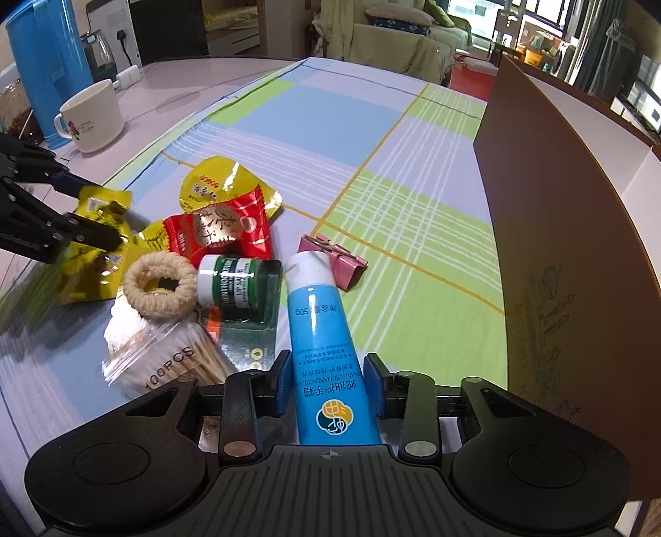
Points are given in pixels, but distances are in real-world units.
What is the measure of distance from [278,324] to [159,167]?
0.728 feet

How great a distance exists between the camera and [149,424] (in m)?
0.058

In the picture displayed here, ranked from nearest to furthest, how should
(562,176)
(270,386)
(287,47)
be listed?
1. (270,386)
2. (562,176)
3. (287,47)

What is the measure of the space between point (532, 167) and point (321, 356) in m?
0.179

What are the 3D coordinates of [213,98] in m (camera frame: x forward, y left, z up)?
(0.363, 0.167, 0.270)

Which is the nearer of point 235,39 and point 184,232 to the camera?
point 184,232

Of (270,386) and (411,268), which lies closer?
(270,386)

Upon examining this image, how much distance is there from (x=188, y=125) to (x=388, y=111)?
244 millimetres

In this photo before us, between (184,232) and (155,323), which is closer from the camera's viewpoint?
(155,323)

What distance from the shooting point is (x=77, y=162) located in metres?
0.300

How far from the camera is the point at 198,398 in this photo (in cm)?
8.0

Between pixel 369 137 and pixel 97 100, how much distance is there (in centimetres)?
34.5

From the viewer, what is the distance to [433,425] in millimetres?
63

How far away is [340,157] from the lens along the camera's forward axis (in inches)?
10.69

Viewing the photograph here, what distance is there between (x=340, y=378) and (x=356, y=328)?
0.062 meters

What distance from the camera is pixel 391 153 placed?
0.278 metres

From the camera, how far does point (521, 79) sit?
16.8 cm

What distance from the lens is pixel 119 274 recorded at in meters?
0.187

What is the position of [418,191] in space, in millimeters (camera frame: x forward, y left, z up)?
(248, -76, 81)

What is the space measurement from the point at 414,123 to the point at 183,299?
310 millimetres

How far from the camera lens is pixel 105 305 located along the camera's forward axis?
0.602 feet

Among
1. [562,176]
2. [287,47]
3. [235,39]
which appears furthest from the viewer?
[235,39]

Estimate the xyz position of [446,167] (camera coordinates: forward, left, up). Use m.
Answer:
(0.271, -0.114, 0.116)
